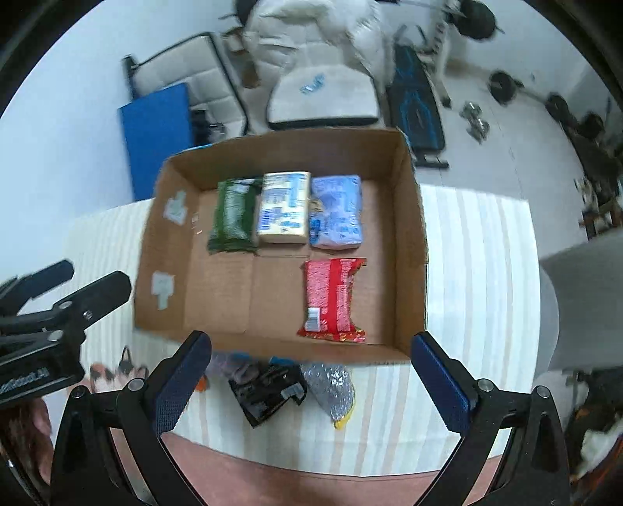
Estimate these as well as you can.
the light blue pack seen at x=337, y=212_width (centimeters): 6.6
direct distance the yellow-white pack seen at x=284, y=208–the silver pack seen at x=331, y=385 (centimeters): 23.0
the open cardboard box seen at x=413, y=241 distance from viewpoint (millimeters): 231
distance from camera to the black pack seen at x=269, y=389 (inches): 11.3
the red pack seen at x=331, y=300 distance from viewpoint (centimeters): 27.4
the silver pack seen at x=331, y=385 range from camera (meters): 0.276
